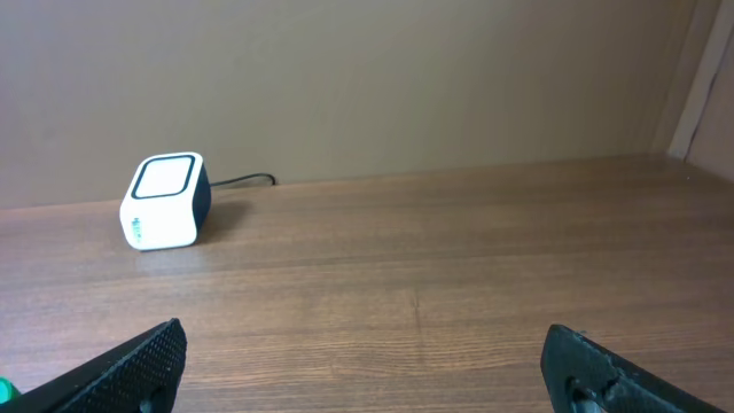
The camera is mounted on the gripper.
Pixel 709,288 nearer to the lens than pixel 661,228? (Y/N) Answer: Y
how far apart pixel 709,288 and pixel 501,225
I need it in mm. Digits only. Answer: 200
Tell me if pixel 492,329 is beyond 200mm from the camera. (Y/N) Answer: Y
Taking 200mm as the threshold, is pixel 501,225 beyond it from the camera? (Y/N) Answer: Y
Camera distance of pixel 615,290 in mm? Digits only. Answer: 350
Distance from pixel 661,228 to pixel 615,290 in mm? Digits only. Answer: 151
Which is the far one, pixel 108,272 or pixel 509,76? Answer: pixel 509,76
